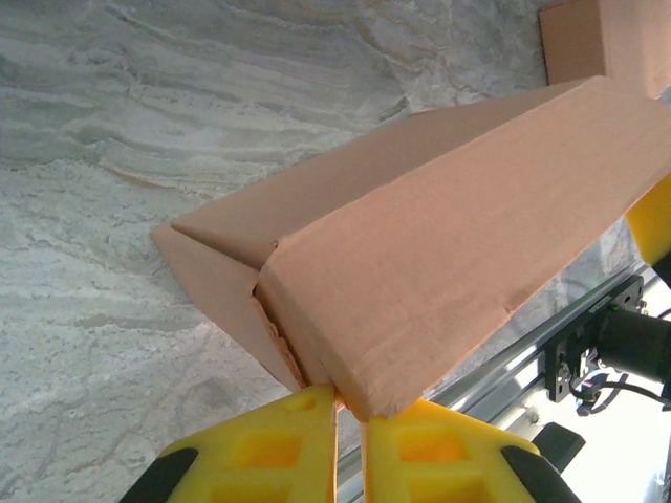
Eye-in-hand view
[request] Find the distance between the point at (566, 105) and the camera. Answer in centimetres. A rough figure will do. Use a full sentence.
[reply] The point at (566, 105) is at a depth of 14 centimetres.
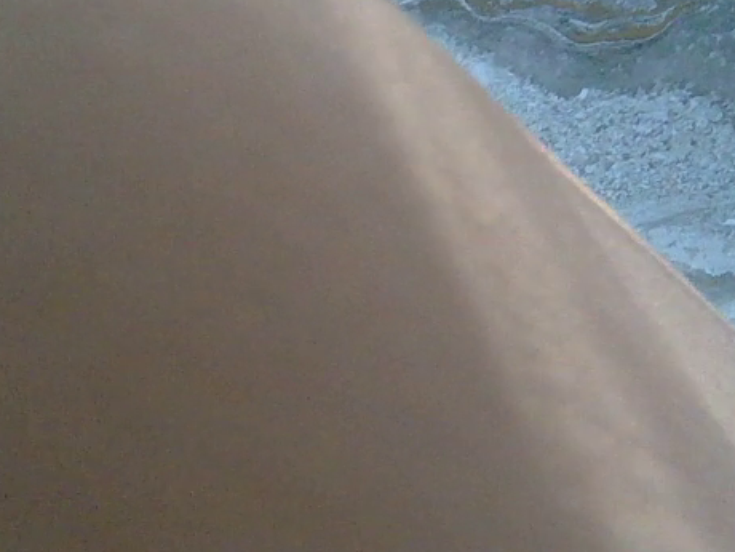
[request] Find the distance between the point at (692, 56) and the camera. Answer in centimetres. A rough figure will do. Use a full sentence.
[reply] The point at (692, 56) is at a depth of 18 centimetres.
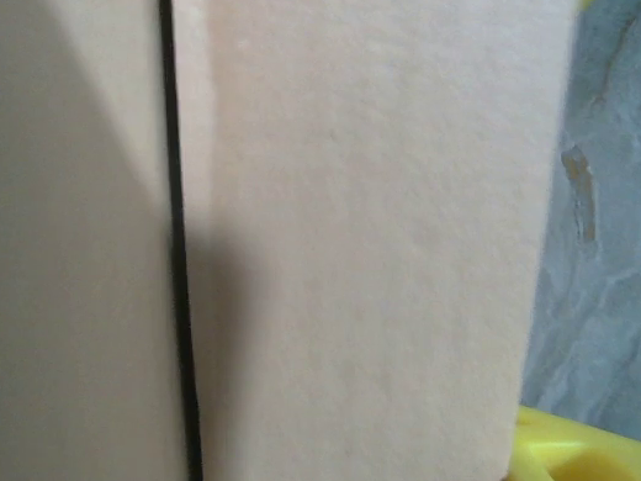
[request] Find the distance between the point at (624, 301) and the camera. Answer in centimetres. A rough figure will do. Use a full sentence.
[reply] The point at (624, 301) is at a depth of 12 centimetres.
